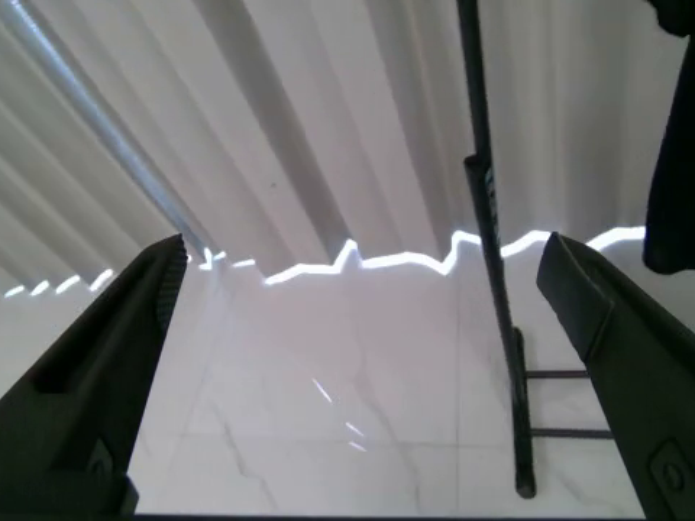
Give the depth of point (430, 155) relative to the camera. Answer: 121.7 centimeters
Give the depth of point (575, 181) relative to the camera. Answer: 120.0 centimeters
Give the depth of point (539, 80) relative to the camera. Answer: 102.4 centimeters
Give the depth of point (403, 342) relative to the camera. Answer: 133.1 centimeters
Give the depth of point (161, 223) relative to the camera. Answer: 163.3 centimeters
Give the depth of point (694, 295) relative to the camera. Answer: 117.1 centimeters
